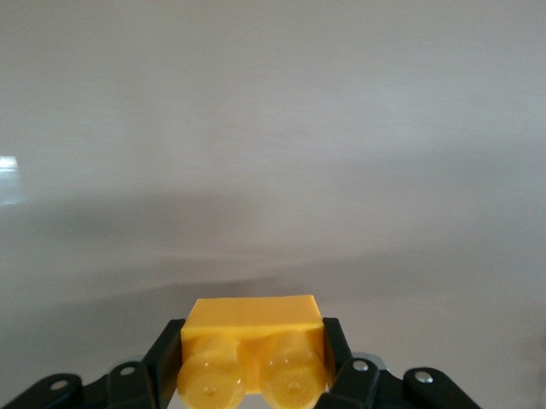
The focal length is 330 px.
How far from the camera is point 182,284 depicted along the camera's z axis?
23.0cm

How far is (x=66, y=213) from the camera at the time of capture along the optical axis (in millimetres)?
215

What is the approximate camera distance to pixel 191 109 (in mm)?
218

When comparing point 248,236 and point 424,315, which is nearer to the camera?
point 248,236

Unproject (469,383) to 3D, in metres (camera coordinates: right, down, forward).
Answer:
(0.160, 0.144, 0.270)

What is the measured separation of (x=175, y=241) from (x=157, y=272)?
0.081ft

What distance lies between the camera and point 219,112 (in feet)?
0.724

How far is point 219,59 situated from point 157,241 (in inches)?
5.07

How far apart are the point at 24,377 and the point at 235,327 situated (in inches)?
7.31

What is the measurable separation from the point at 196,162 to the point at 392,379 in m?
0.170

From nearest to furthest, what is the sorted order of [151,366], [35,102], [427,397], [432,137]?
[427,397]
[151,366]
[35,102]
[432,137]

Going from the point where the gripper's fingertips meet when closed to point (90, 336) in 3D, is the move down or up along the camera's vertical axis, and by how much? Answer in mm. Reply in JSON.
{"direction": "down", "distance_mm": 27}

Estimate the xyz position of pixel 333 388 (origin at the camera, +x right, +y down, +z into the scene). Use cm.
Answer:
(1.7, 5.4, 9.8)

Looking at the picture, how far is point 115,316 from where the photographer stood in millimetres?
227

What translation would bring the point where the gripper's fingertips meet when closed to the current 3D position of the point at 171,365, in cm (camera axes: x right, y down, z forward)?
(-3.2, 0.2, -3.0)

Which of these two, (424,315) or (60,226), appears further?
(424,315)

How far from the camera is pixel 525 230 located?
0.855ft

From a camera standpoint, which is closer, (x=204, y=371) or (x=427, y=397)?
(x=427, y=397)

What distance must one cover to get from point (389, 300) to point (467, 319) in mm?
71

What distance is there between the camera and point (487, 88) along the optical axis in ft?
0.797

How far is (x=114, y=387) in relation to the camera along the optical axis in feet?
0.335

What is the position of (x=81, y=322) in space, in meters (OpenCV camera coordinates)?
(-0.133, 0.078, 0.224)

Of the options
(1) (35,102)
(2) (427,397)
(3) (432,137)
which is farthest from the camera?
(3) (432,137)

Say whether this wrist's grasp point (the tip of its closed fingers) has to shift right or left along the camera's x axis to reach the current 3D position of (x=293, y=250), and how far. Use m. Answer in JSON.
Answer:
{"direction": "right", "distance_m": 0.023}

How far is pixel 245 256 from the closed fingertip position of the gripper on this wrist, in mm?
76

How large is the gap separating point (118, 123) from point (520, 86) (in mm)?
291

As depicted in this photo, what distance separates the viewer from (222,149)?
8.80 inches
